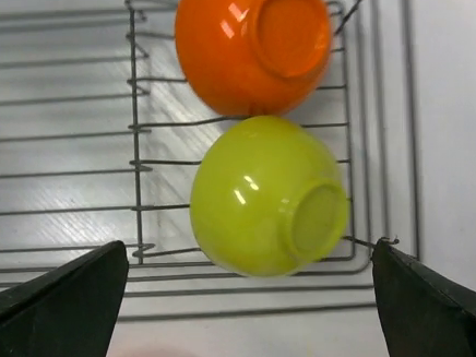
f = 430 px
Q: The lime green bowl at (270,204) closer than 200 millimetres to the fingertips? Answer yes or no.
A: yes
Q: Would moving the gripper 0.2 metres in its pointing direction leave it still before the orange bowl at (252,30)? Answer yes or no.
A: no
